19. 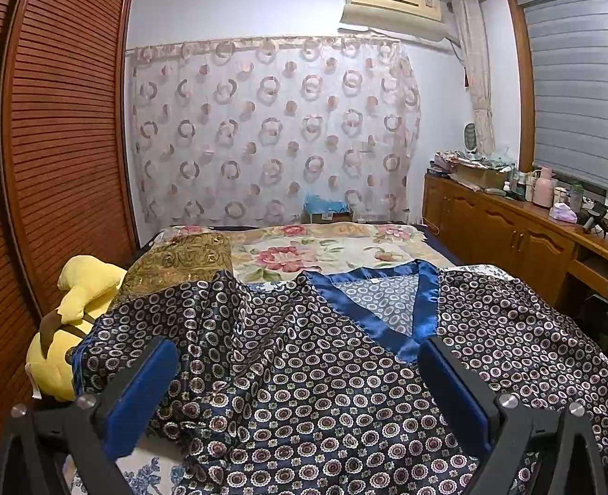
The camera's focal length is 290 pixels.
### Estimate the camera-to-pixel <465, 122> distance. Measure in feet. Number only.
7.0

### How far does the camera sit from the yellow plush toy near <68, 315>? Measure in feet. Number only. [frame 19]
1.4

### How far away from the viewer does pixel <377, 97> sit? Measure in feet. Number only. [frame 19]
6.5

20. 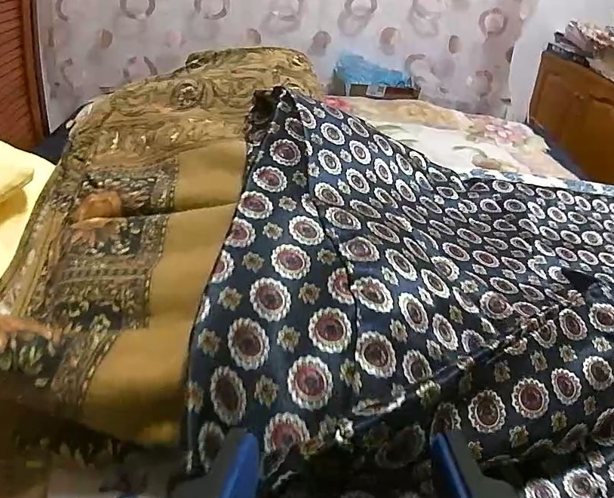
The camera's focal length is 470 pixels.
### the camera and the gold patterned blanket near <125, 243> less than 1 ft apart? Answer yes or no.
yes

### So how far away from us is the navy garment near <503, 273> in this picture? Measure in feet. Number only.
0.8

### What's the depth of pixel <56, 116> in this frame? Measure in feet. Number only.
6.3

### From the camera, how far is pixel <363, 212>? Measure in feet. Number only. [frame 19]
7.6

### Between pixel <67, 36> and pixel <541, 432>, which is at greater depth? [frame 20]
pixel <67, 36>

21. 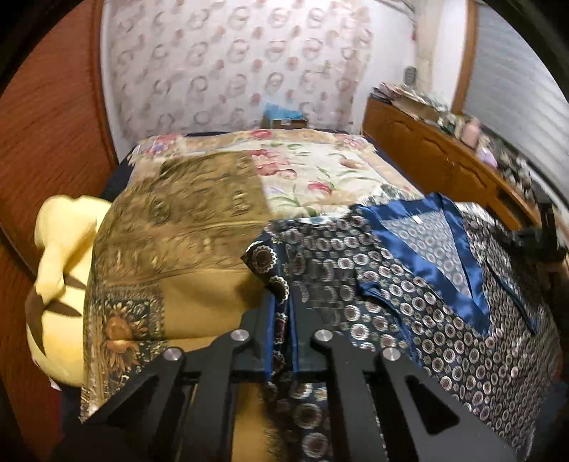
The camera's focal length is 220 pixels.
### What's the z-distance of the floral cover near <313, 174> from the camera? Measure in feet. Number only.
3.0

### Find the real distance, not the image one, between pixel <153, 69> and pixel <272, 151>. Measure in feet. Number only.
4.4

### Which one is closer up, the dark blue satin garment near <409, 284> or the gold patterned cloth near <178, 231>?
gold patterned cloth

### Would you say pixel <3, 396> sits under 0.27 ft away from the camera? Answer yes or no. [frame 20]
no

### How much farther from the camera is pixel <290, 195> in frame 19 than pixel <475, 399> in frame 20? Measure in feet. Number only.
6.8

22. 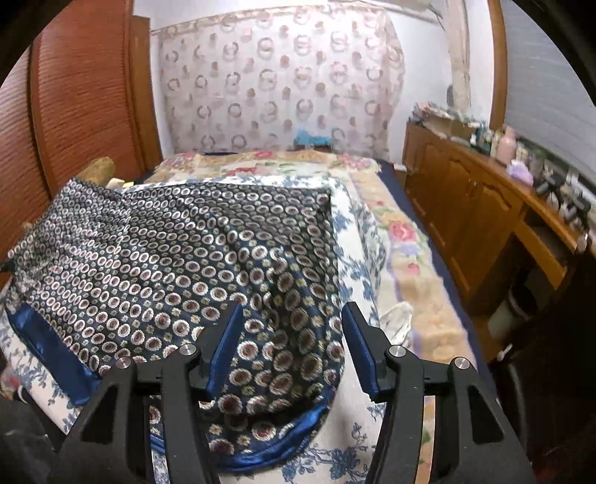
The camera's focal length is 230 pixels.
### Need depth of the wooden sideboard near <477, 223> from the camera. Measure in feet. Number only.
3.0

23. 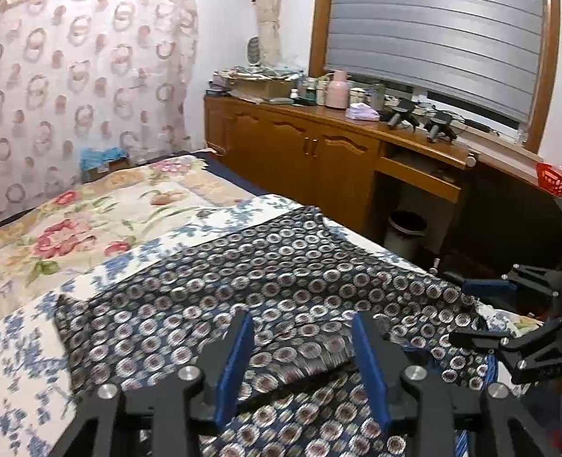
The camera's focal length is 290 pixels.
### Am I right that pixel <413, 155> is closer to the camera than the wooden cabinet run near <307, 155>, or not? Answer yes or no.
yes

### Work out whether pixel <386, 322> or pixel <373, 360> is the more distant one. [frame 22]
pixel <386, 322>

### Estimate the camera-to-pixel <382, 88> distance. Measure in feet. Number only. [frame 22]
5.1

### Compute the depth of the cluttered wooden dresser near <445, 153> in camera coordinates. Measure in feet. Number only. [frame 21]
3.7

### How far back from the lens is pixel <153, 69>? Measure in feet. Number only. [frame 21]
3.8

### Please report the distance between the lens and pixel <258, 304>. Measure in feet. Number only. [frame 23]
0.9

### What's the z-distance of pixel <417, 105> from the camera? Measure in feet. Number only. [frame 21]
4.1

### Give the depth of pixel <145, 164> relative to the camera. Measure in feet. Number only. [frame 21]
2.7

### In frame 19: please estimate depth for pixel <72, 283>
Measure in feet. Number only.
1.6

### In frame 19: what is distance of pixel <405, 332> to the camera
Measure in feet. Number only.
1.1

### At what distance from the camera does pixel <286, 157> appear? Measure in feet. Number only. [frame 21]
3.3

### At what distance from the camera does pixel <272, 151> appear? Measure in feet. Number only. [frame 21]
3.4

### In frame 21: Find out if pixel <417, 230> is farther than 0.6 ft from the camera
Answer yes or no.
yes

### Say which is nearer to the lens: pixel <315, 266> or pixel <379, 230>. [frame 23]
pixel <315, 266>

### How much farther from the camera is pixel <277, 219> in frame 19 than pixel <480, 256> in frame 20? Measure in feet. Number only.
6.6

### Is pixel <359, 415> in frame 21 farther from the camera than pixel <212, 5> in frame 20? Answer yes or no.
no

